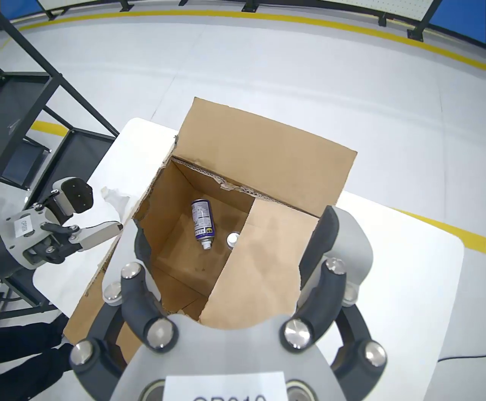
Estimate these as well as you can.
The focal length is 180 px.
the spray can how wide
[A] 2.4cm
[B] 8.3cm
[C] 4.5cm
[C] 4.5cm

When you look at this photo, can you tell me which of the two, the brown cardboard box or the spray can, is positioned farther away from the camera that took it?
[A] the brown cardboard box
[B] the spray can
[B] the spray can

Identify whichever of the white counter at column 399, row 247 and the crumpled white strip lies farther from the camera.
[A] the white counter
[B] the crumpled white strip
[B] the crumpled white strip

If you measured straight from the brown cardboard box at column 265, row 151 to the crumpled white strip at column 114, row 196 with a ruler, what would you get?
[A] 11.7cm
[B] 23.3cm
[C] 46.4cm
[C] 46.4cm

